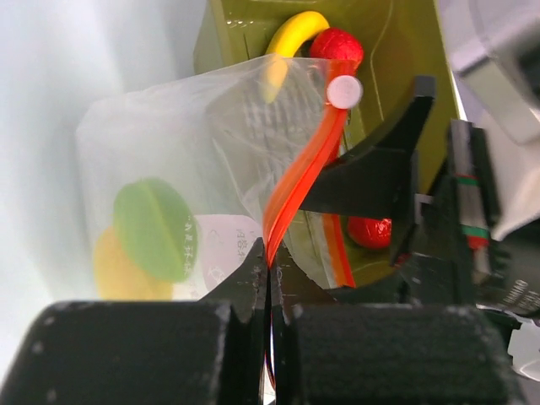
How far is the spot at pixel (279, 309) from where the picture was taken? No need to be exact. 71 mm
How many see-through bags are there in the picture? There is one see-through bag.
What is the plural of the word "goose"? The plural of "goose" is "geese".
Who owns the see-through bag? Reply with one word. Unknown
What's the additional depth of the yellow banana near (292, 35) compared with the spot at pixel (438, 358)? No need to be exact. 368 mm
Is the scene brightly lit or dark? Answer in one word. Bright
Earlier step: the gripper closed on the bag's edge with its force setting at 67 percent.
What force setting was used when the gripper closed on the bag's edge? 67 percent
